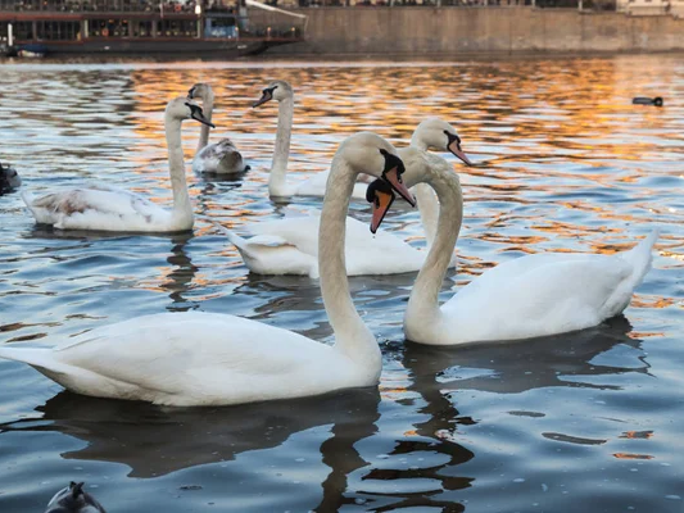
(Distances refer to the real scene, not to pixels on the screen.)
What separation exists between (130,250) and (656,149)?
12.0 m

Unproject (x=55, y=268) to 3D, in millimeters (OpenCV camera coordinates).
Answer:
(-2441, 104, 10155)

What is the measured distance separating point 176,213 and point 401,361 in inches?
204

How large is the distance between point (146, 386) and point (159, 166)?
482 inches

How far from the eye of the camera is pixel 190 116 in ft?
40.5

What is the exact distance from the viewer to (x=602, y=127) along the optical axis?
25.2m

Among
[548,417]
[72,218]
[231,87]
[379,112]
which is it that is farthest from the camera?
[231,87]

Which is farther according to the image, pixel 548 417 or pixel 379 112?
pixel 379 112

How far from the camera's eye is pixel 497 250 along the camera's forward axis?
36.1ft

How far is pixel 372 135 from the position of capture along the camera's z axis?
635 centimetres

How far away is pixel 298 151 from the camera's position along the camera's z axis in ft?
67.9

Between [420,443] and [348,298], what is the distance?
1139mm

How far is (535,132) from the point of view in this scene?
81.1 ft

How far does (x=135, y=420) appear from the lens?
6.06 meters

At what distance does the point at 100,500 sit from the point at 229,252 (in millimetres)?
6317

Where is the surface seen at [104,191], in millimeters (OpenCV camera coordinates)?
(-2407, -657, 12078)

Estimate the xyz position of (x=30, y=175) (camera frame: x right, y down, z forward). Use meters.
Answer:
(-4.35, -1.14, 16.60)

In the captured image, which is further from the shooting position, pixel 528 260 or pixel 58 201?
pixel 58 201

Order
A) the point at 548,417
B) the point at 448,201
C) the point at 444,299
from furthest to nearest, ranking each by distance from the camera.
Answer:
the point at 444,299 > the point at 448,201 > the point at 548,417

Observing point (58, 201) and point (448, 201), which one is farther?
point (58, 201)

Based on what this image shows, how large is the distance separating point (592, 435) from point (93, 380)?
8.31 feet

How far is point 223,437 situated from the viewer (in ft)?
19.1

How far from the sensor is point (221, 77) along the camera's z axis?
177 ft
